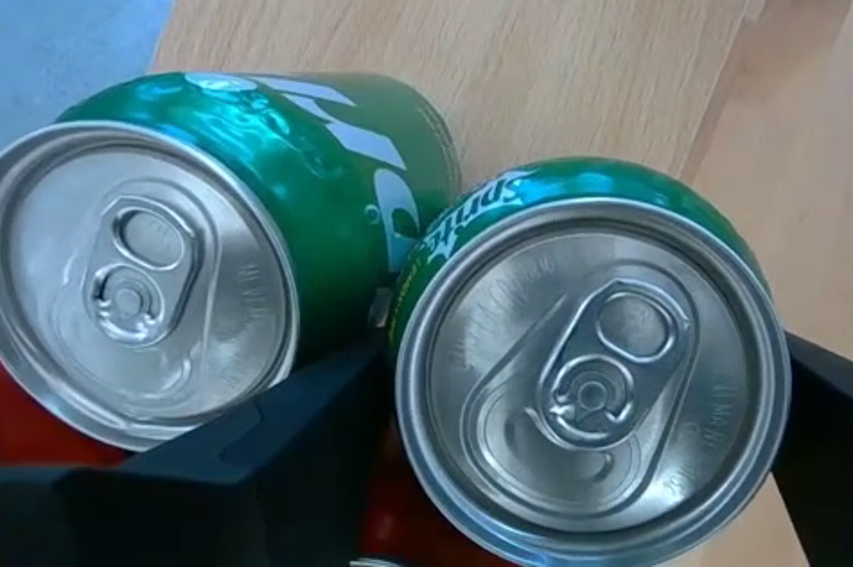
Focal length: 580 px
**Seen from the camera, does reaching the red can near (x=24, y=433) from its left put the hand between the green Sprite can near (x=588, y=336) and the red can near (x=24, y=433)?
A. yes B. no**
B

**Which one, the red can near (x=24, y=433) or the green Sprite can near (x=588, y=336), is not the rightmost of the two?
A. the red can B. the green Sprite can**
A

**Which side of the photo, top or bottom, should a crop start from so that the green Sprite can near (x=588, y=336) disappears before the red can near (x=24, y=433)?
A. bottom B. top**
B

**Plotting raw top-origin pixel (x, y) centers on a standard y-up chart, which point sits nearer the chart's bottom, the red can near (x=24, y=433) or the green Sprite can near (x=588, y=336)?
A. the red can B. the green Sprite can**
B

